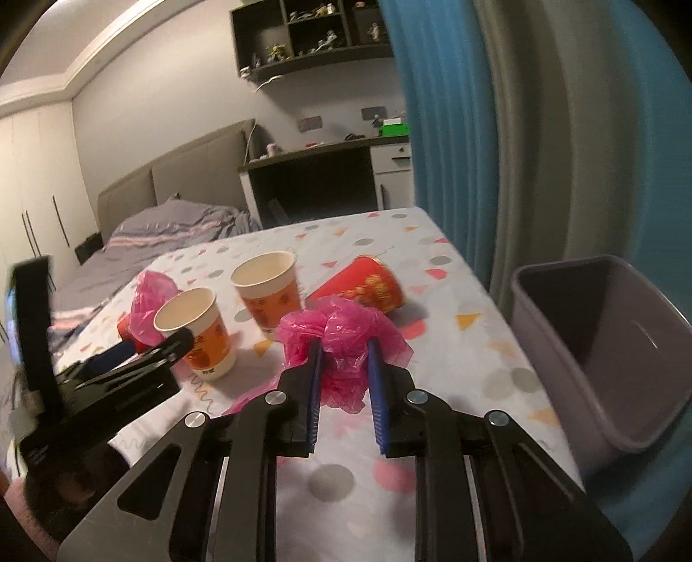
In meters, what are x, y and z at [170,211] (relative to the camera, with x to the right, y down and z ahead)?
(-1.196, -0.504, 1.506)

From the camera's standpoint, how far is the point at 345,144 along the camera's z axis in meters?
1.24

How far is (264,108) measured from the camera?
1571 millimetres

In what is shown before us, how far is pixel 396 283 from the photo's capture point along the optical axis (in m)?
0.27

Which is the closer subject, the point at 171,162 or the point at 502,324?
the point at 502,324

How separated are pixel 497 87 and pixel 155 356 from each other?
58.7 centimetres

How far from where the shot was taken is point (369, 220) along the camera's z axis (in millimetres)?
583

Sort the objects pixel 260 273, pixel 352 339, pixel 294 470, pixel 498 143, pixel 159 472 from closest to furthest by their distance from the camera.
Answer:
pixel 159 472 → pixel 352 339 → pixel 294 470 → pixel 260 273 → pixel 498 143

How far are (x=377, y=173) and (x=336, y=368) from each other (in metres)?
1.35

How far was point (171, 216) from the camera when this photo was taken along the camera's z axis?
1.49 m

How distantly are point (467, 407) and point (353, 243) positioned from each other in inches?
14.26

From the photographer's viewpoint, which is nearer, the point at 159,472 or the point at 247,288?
the point at 159,472

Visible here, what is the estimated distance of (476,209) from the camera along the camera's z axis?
55.3cm

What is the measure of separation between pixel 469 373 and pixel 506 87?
1.371ft

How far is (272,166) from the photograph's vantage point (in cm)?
153.0

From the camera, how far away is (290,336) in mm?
123

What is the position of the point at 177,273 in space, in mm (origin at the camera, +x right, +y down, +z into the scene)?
(-391, -27, 537)

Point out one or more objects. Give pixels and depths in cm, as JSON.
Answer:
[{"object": "table", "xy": [471, 345], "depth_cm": 23.2}]
